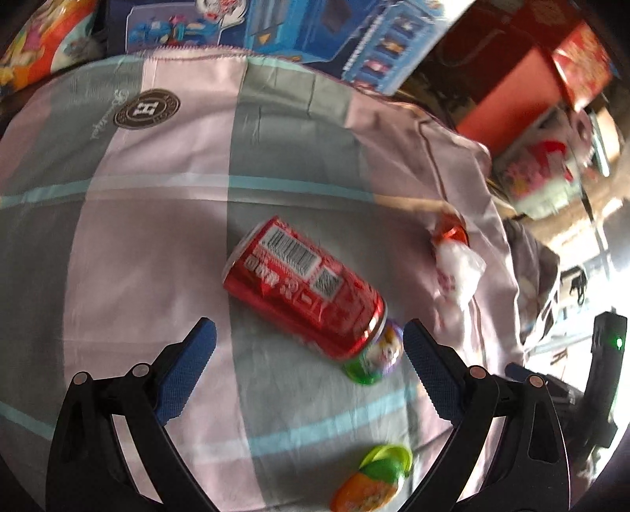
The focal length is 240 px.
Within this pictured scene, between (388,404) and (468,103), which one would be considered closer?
(388,404)

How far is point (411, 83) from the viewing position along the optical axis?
0.504 meters

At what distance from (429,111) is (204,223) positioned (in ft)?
1.849

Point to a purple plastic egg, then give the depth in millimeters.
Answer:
[384,350], 163 millimeters

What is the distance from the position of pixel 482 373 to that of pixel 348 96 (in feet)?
1.112

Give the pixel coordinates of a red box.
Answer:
(508, 86)

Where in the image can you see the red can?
(303, 285)

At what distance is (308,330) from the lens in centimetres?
13.2

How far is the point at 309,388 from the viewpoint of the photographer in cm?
15.5

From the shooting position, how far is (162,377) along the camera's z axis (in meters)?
0.063

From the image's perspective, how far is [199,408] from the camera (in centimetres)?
12.2

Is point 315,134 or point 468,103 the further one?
point 468,103

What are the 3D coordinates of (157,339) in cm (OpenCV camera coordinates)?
(-9.8, 5.4, 12.9)

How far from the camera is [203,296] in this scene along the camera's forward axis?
152 millimetres

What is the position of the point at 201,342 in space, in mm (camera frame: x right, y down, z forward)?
(-46, 37, 93)

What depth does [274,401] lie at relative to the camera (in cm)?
14.3

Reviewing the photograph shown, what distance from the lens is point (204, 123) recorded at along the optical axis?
206mm

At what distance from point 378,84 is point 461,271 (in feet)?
0.900

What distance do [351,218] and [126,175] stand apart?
21.4 cm

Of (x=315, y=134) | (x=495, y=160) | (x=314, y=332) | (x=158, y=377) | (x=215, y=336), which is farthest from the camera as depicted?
(x=495, y=160)
